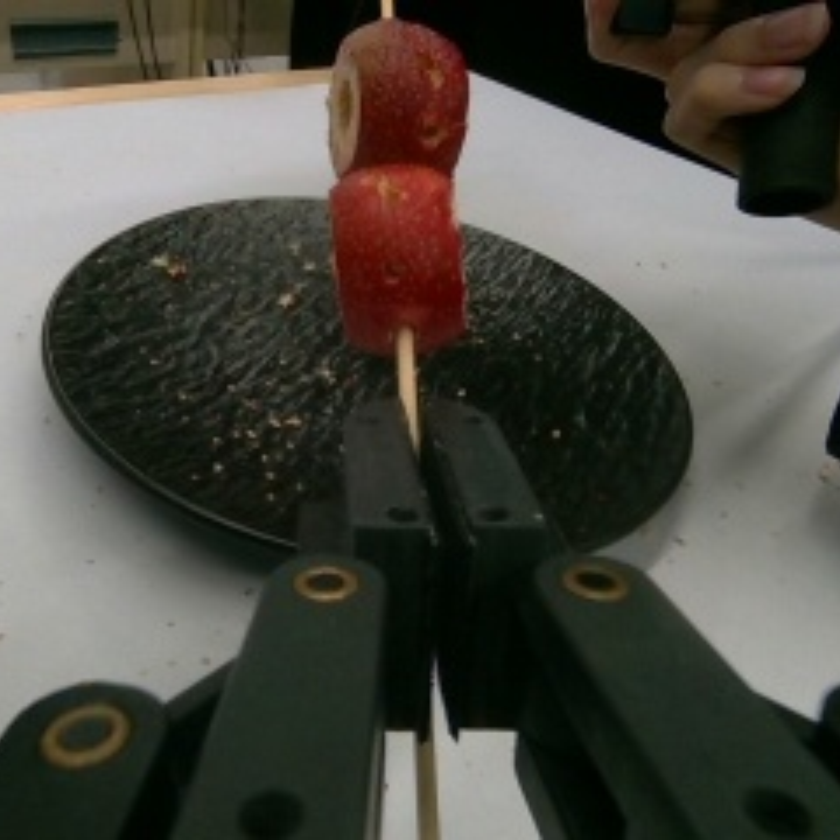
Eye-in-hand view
Suppose someone pokes the black round plate at pixel (211, 379) so it slides right in the picture; does it go away from the centre or toward the centre of the frame?
Answer:
toward the centre
Sorting detections by x descending, would the black round plate at pixel (211, 379) come before or after an object sitting exactly at the image centre?
Answer:
after
